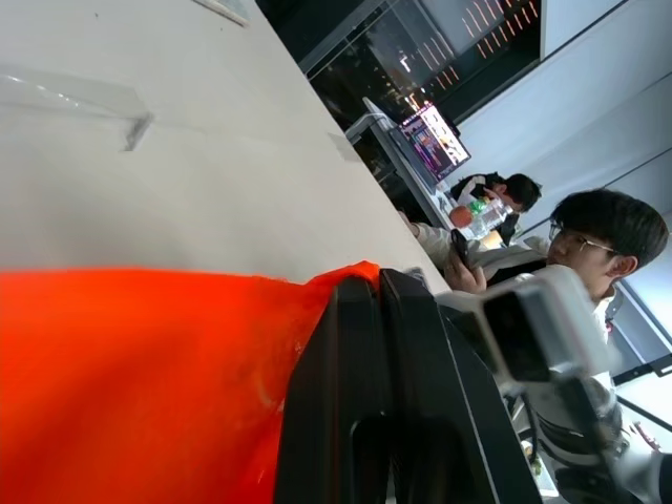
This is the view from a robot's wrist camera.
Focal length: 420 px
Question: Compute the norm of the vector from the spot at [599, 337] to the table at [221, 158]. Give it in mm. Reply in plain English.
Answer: As the crow flies, the spot at [599, 337] to the table at [221, 158] is 282mm.

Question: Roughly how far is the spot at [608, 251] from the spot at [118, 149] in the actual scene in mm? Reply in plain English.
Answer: As the crow flies, the spot at [608, 251] to the spot at [118, 149] is 1065mm.

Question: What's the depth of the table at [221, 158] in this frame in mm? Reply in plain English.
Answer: The distance from the camera to the table at [221, 158] is 333mm.

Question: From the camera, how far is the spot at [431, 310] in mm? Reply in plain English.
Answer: The camera is separated from the spot at [431, 310] by 74mm.

